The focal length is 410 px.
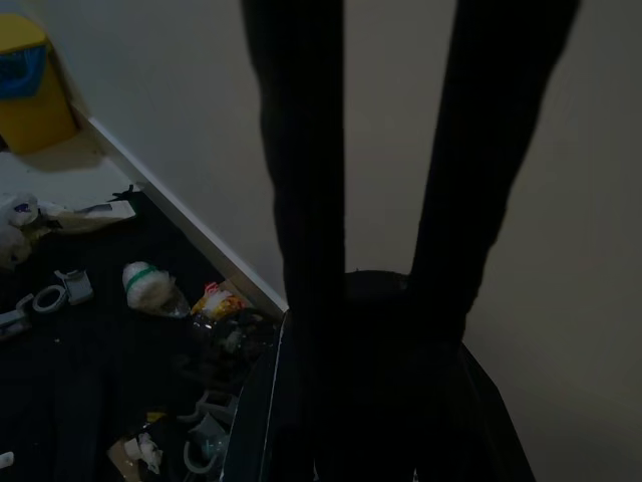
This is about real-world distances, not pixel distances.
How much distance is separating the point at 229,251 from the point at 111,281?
239 mm

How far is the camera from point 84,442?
591 mm

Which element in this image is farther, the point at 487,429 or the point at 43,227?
the point at 43,227

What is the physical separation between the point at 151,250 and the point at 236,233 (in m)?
0.237

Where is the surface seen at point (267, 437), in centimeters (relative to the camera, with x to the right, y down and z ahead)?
(-0.9, 3.2, 6.4)

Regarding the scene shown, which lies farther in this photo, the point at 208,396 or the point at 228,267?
the point at 228,267

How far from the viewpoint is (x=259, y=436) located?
6.4 centimetres

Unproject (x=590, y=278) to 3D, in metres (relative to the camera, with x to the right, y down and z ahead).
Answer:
(0.198, 0.032, 0.306)

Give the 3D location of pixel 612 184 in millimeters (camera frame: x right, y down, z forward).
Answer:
(186, -33, 267)

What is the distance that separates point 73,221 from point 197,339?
38.2 centimetres

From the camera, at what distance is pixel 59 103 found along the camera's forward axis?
1.023 m

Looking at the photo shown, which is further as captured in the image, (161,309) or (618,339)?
(161,309)

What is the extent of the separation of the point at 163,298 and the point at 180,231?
18.9cm

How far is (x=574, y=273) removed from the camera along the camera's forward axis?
0.313 metres

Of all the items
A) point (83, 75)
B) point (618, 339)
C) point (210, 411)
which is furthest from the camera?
point (83, 75)

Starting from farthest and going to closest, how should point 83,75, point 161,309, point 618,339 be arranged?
point 83,75 > point 161,309 > point 618,339

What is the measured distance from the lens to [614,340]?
316 millimetres

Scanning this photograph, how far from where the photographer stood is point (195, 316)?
736 millimetres

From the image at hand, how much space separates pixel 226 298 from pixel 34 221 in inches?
16.25

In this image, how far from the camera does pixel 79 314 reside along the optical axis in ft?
2.433

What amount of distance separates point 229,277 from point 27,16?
804 millimetres

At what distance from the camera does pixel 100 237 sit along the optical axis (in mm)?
860

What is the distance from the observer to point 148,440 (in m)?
0.605
